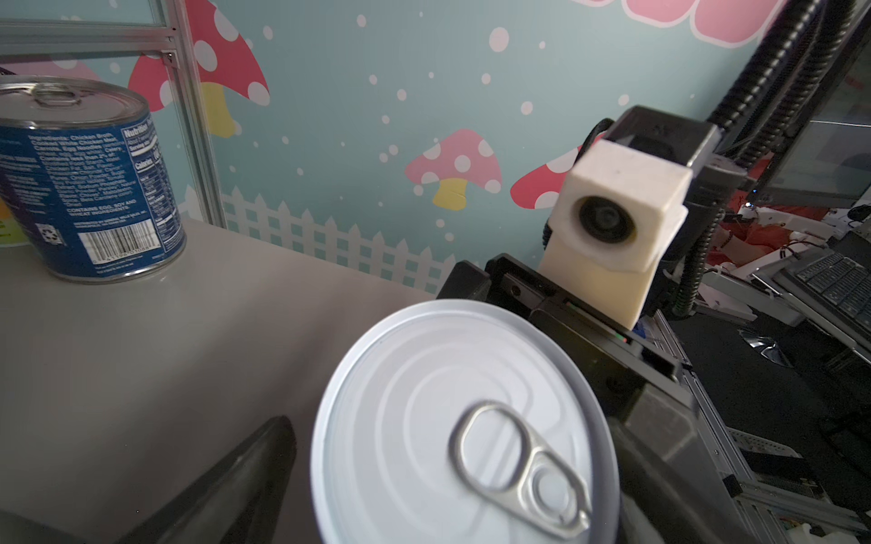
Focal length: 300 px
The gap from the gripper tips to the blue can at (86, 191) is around 26 centimetres.
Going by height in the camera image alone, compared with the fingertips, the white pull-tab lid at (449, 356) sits higher.
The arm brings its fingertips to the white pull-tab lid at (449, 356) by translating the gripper 0 centimetres to the right, 2 centimetres up and 1 centimetre forward.
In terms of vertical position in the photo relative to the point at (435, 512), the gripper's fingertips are further up.
